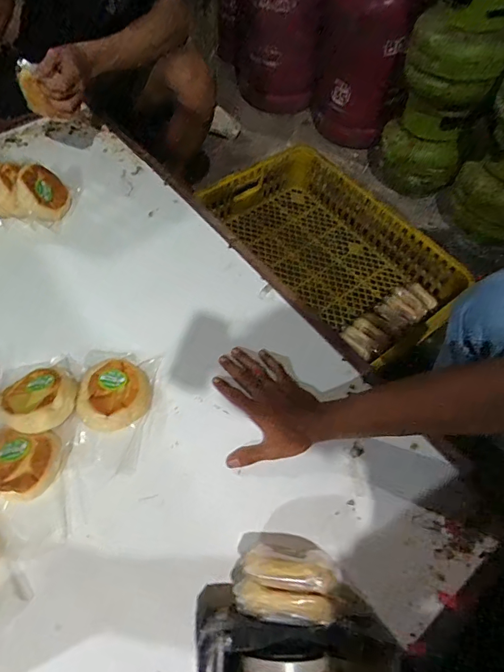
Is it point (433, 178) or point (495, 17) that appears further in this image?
point (433, 178)

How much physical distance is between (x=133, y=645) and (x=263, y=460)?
0.837ft

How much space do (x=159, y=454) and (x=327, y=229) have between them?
0.841m

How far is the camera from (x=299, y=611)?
16.93 inches

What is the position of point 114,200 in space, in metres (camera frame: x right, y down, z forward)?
(-0.261, -0.257, 0.797)

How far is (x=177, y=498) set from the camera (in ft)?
1.815

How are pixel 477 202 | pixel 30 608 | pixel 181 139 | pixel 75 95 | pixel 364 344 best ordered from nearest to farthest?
1. pixel 30 608
2. pixel 75 95
3. pixel 364 344
4. pixel 181 139
5. pixel 477 202

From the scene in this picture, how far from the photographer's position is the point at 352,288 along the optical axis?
42.95 inches

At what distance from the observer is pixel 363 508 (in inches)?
22.13

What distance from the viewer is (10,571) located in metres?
0.501

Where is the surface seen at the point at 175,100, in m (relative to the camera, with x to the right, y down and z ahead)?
(-0.161, -0.496, 0.888)

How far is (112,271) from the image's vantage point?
76.4 cm

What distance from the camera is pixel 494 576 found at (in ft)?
1.737

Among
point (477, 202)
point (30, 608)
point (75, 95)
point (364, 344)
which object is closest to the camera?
point (30, 608)

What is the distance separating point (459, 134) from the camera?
1.184 metres

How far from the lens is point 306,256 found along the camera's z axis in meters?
1.124

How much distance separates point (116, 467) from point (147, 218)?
0.448m

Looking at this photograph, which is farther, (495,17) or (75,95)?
(495,17)

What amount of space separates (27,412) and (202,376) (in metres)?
0.237

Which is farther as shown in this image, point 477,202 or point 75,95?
point 477,202

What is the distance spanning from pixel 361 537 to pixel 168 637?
10.25 inches

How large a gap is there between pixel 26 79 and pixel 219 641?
2.849 feet

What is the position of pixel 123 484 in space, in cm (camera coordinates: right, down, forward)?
(-16.8, 19.4, 55.1)
